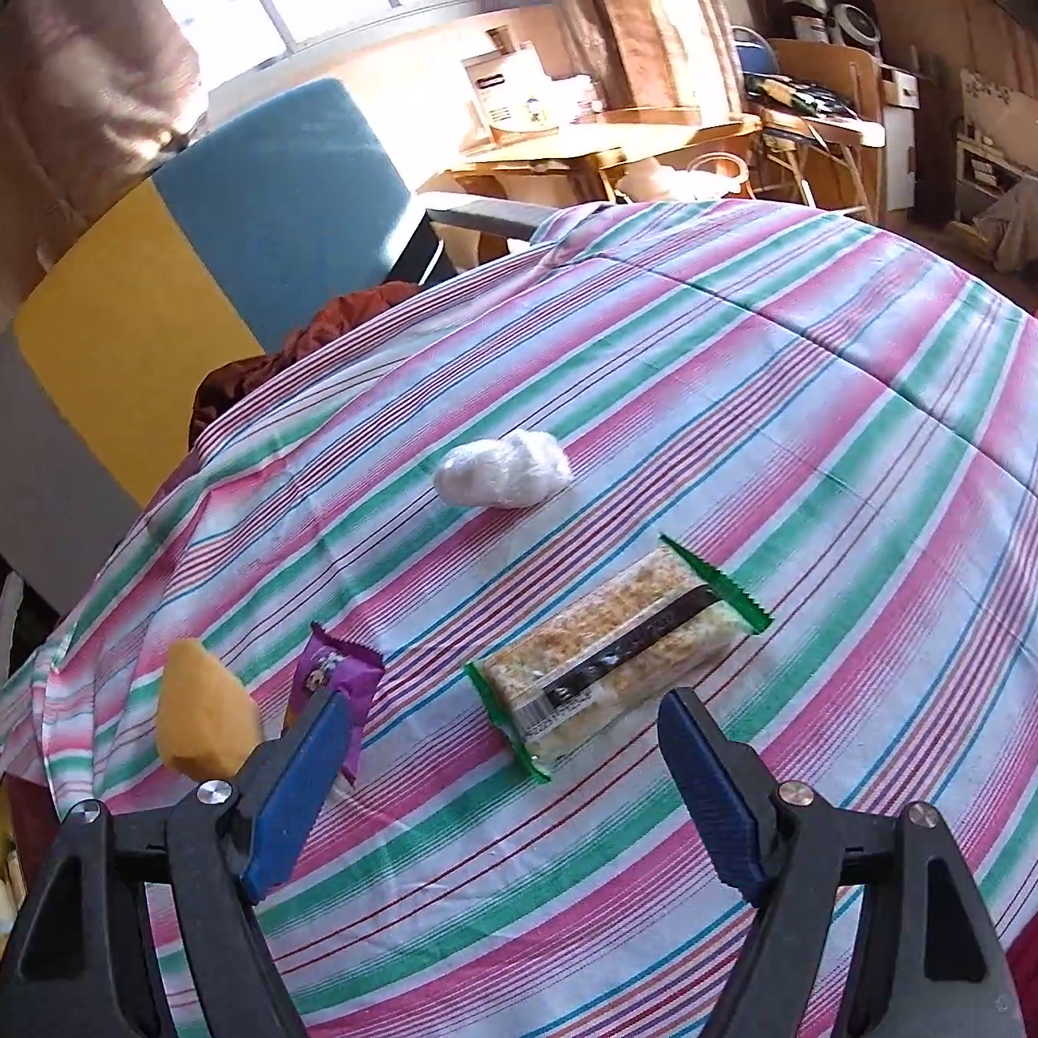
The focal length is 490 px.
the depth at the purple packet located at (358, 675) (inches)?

7.7in

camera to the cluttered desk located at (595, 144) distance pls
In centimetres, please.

58.9cm

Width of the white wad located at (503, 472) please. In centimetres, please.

3.6cm

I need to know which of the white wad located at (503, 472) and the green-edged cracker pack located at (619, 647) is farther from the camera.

The white wad

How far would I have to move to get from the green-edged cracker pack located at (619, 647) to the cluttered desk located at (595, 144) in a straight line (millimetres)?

837mm

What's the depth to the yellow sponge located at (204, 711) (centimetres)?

18.3cm

